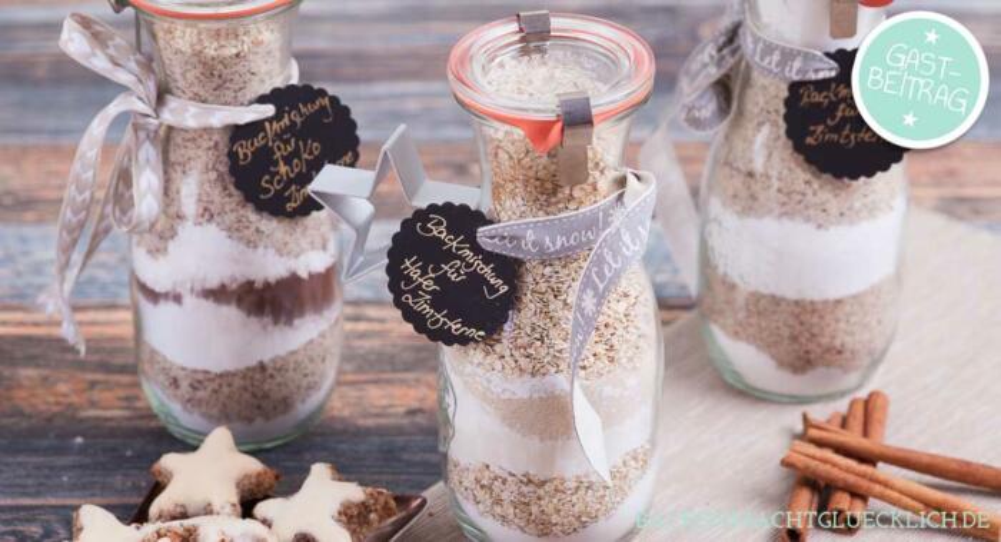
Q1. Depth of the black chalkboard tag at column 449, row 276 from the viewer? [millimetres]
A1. Close to 741 millimetres.

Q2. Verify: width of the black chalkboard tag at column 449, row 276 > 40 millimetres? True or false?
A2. true

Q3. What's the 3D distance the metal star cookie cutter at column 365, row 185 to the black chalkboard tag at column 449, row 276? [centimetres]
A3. Around 4.8 centimetres.

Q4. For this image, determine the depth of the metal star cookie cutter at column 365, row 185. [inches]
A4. I'd say 29.9 inches.

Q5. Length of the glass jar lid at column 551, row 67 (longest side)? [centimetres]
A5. Probably 7.2 centimetres.

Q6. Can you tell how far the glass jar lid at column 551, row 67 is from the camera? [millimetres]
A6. 739 millimetres or so.

